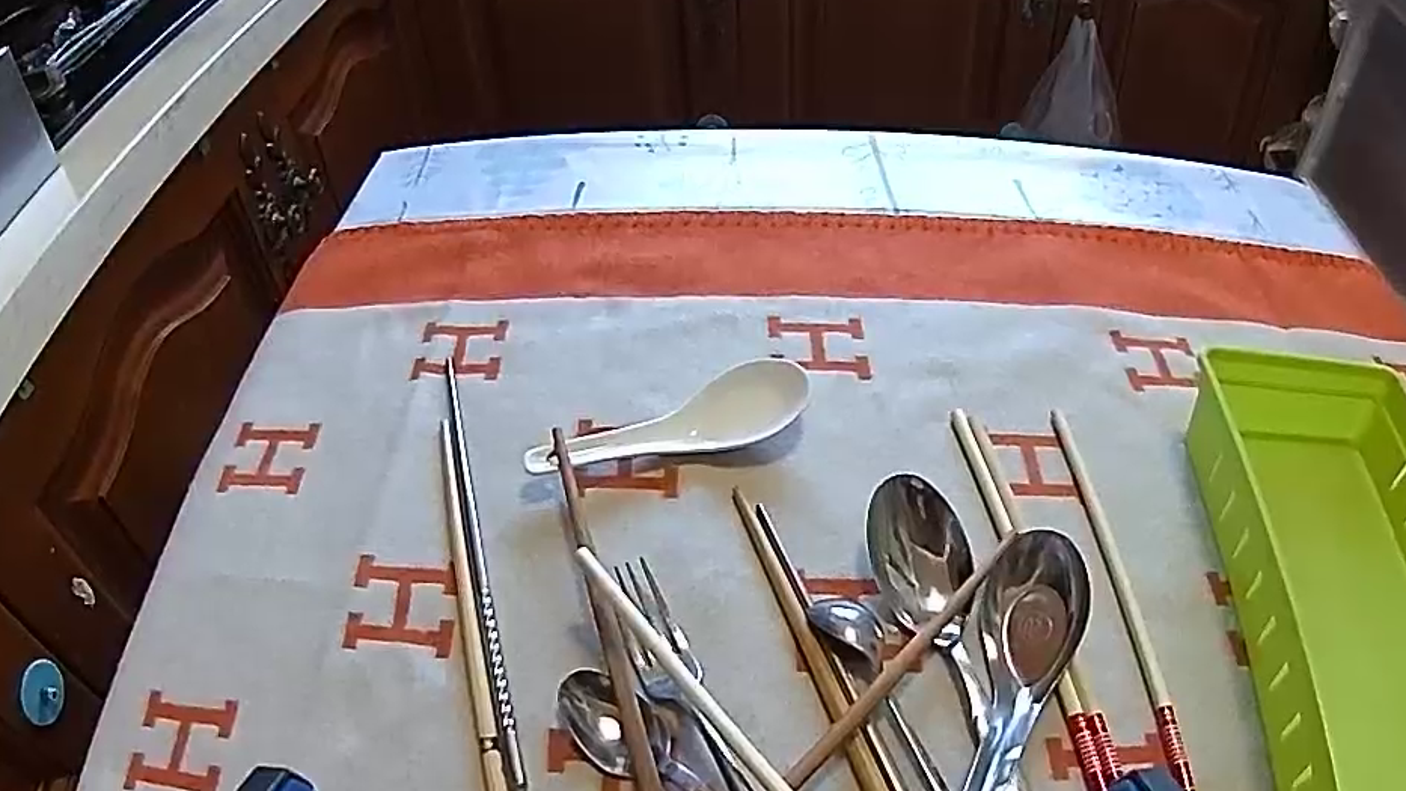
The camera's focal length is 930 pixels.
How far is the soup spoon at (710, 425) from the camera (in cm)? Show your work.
True size ≈ 10.5 cm
Endpoints: (581, 474), (808, 389)
Apparent size = √((808 - 581)² + (474 - 389)²) = 242 px
Depth = focal length × true size / apparent size = 930 × 10.5 / 242 = 40.4 cm
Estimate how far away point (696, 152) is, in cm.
56.4
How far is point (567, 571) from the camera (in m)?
0.36
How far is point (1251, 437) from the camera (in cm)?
38.8
